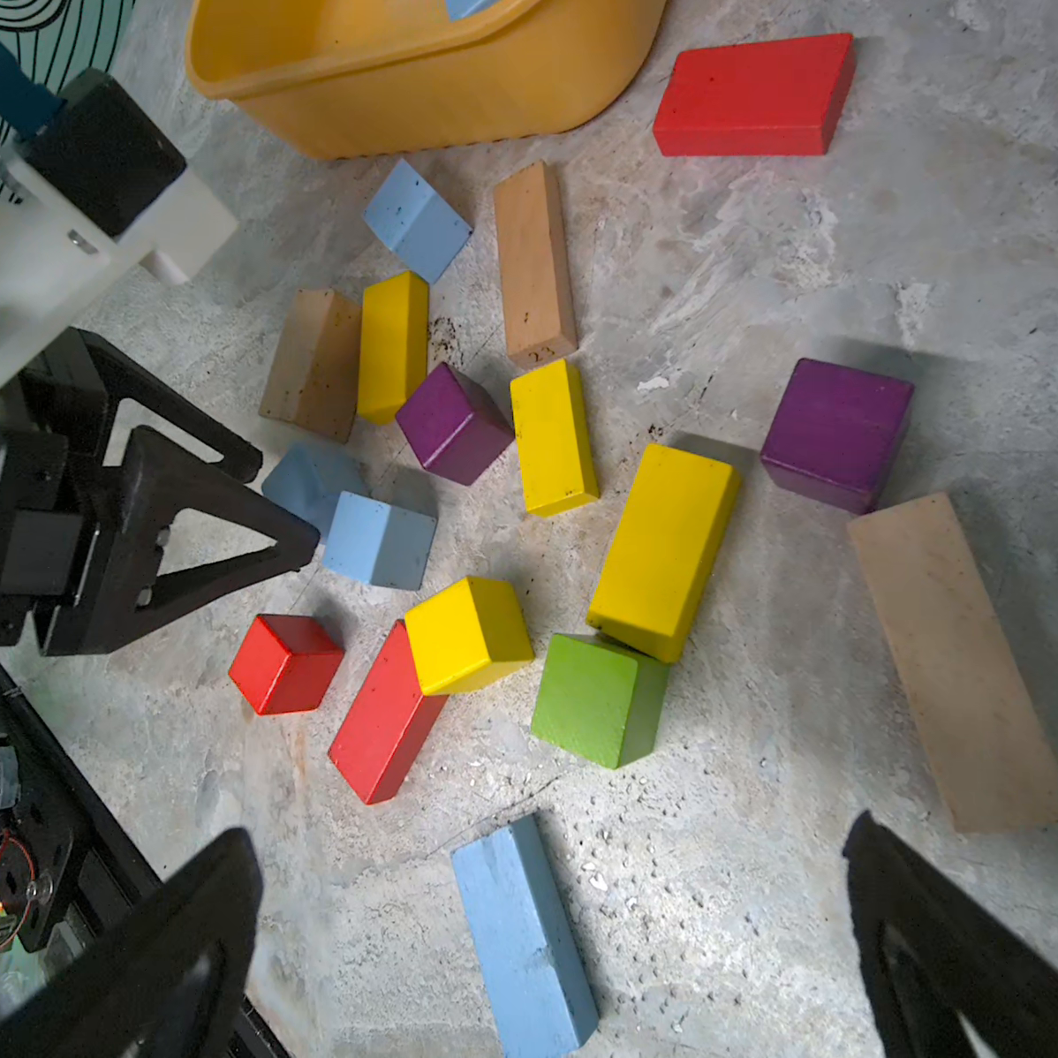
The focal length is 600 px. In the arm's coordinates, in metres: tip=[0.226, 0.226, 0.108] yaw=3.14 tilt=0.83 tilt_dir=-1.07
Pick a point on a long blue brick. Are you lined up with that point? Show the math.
Long blue brick: pixel (515, 912)
Where the gripper would land if lowered straight down: (700, 775)
Offset right in the picture: about -0.059 m
Offset up in the picture: about -0.042 m
Picture right, in the arm's axes = (cos(yaw), sin(yaw)) = (cos(3.14), sin(3.14)) = (-1.000, 0.002)
Picture up, in the arm's axes = (-sin(yaw), cos(yaw)) = (-0.002, -1.000)
Move = offset right * picture right + offset up * picture up = -0.059 * (-1.000, 0.002) + (-0.042) * (-0.002, -1.000) = (0.059, 0.042) m
New position = tip + move = (0.226, 0.226) + (0.059, 0.042) = (0.285, 0.268) m
Distance to move = sqrt(0.059^2 + 0.042^2) = 0.072 m
Lined up (within 0.02 m)? 0.072 >= 0.02, so no
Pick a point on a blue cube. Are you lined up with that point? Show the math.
Blue cube: pixel (414, 221)
Where the gripper would land if lowered straight down: (700, 775)
Offset right in the picture: about -0.099 m
Offset up in the picture: about 0.201 m
Picture right, in the arm's axes = (cos(yaw), sin(yaw)) = (cos(3.14), sin(3.14)) = (-1.000, 0.002)
Picture up, in the arm's axes = (-sin(yaw), cos(yaw)) = (-0.002, -1.000)
Move = offset right * picture right + offset up * picture up = -0.099 * (-1.000, 0.002) + 0.201 * (-0.002, -1.000) = (0.099, -0.201) m
New position = tip + move = (0.226, 0.226) + (0.099, -0.201) = (0.325, 0.025) m
Distance to move = sqrt(0.099^2 + (-0.201)^2) = 0.224 m
Lined up (within 0.02 m)? 0.224 >= 0.02, so no
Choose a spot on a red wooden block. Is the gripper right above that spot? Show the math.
Red wooden block: pixel (756, 99)
Where the gripper would land if lowered straight down: (700, 775)
Offset right in the picture: about 0.036 m
Offset up in the picture: about 0.205 m
Picture right, in the arm's axes = (cos(yaw), sin(yaw)) = (cos(3.14), sin(3.14)) = (-1.000, 0.002)
Picture up, in the arm's axes = (-sin(yaw), cos(yaw)) = (-0.002, -1.000)
Move = offset right * picture right + offset up * picture up = 0.036 * (-1.000, 0.002) + 0.205 * (-0.002, -1.000) = (-0.036, -0.205) m
New position = tip + move = (0.226, 0.226) + (-0.036, -0.205) = (0.190, 0.021) m
Distance to move = sqrt((-0.036)^2 + (-0.205)^2) = 0.208 m
Lined up (within 0.02 m)? 0.208 >= 0.02, so no
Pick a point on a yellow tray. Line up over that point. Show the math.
Yellow tray: pixel (361, 77)
Where the gripper would land if lowered straight down: (700, 775)
Offset right in the picture: about -0.110 m
Offset up in the picture: about 0.251 m
Picture right, in the arm's axes = (cos(yaw), sin(yaw)) = (cos(3.14), sin(3.14)) = (-1.000, 0.002)
Picture up, in the arm's axes = (-sin(yaw), cos(yaw)) = (-0.002, -1.000)
Move = offset right * picture right + offset up * picture up = -0.110 * (-1.000, 0.002) + 0.251 * (-0.002, -1.000) = (0.109, -0.251) m
New position = tip + move = (0.226, 0.226) + (0.109, -0.251) = (0.335, -0.025) m
Distance to move = sqrt(0.109^2 + (-0.251)^2) = 0.274 m
Already lined up (within 0.02 m)? 0.274 >= 0.02, so no
